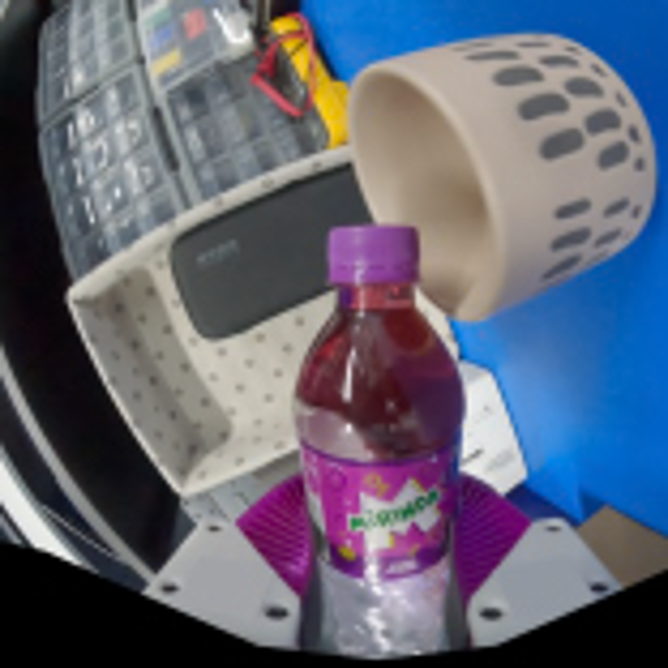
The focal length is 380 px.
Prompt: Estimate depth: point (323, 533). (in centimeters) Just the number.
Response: 11.1

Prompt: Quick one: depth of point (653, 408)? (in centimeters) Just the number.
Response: 14.2

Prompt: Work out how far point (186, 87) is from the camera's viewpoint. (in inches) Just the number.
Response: 14.5

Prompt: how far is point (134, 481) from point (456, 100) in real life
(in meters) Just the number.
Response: 0.540

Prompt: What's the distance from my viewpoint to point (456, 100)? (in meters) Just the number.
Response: 0.073

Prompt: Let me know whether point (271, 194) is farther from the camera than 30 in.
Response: nope

